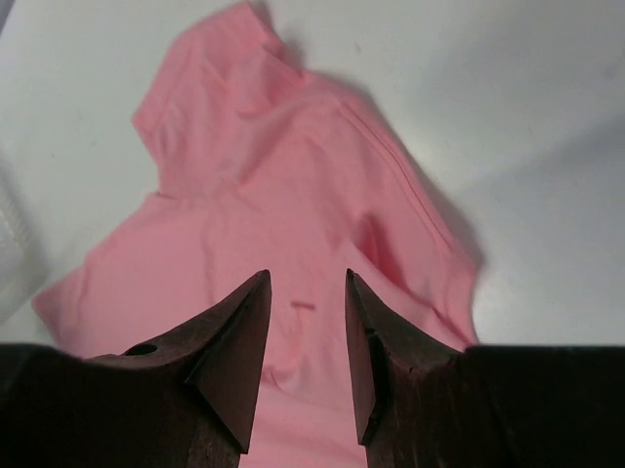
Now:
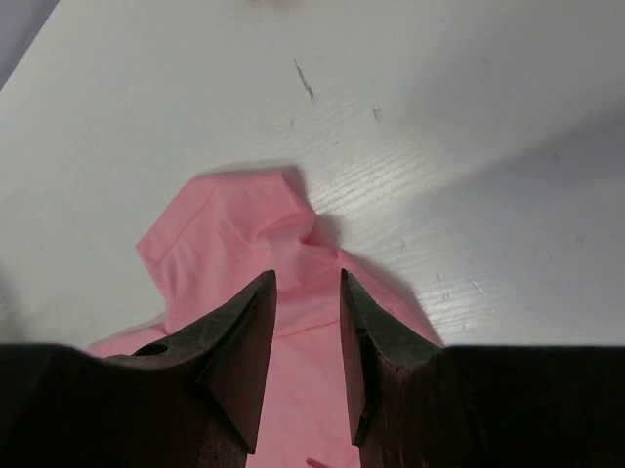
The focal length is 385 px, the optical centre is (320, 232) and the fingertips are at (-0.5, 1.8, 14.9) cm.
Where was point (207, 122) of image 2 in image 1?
out of view
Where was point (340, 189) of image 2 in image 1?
[301, 10]
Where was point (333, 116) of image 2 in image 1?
out of view
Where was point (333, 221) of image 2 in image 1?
[297, 44]
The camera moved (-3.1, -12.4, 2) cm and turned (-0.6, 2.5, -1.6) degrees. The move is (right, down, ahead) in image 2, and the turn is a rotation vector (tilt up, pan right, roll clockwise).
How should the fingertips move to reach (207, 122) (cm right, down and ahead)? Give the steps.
Match in image 1: out of view, so can't triangulate
Depth ≈ 26.0 cm
Right of the camera = (x − centre x) × depth / focal length = (207 − 320) × 26.0 / 385 = -7.6 cm
Down from the camera = (y − centre y) × depth / focal length = (122 − 232) × 26.0 / 385 = -7.4 cm
Offset = (right, down, depth) − fingertips = (-7.6, -7.4, 26.0) − (-0.5, 1.8, 14.9) = (-7.1, -9.2, 11.1) cm
Between the fingers? no
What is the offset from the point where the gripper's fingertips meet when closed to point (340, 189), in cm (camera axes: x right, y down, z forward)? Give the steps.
Match in image 1: (301, 10)
Lens distortion: small
Corrected for the turn = (301, 10) rotated by (0.6, -2.5, 1.6) degrees = (290, 3)
Shift in y = 3 − 189 = -186 px
Pixels from centre = 3 − 232 = -229 px
Depth = (focal length × move down − pixels from centre × move ahead) / shift = (385 × (-12.4) − (-229) × 2) / (-186) = (-4774 − (-458)) / (-186) = -4316 / (-186) = 23.2 cm
Right of the camera = (x − centre x) × depth / focal length = (340 − 320) × 23.2 / 385 = 1.2 cm
Down from the camera = (y − centre y) × depth / focal length = (189 − 232) × 23.2 / 385 = -2.6 cm
Offset = (right, down, depth) − fingertips = (1.2, -2.6, 23.2) − (-0.5, 1.8, 14.9) = (1.7, -4.4, 8.3) cm
Between the fingers? no
